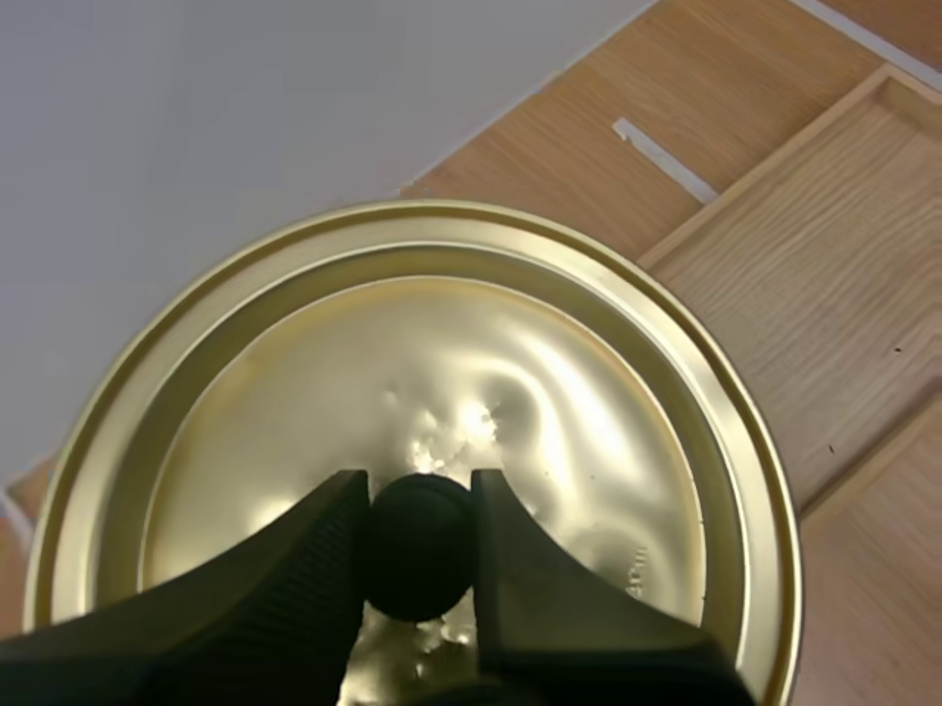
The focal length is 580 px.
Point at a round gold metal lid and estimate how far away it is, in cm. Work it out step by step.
Location: (449, 339)
Edges: (95, 400), (779, 468)
Span in pixels = √((779 - 95)² + (468 - 400)²) = 687 px
Real span ≈ 16.2 cm
Distance = focal length · real span / span in pixels = 580 · 16.2 / 687 = 13.7 cm
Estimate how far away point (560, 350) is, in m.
0.147
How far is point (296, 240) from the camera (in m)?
0.147
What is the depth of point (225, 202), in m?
0.393
